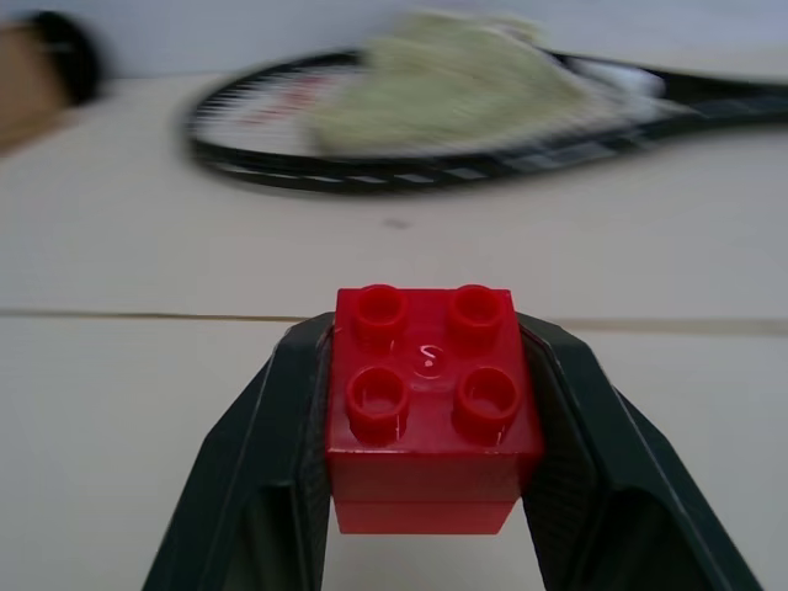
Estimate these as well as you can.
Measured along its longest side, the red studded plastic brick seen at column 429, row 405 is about 44 millimeters.
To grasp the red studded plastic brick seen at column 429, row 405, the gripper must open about 31 millimeters.
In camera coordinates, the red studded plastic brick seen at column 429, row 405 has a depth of 71 millimeters.
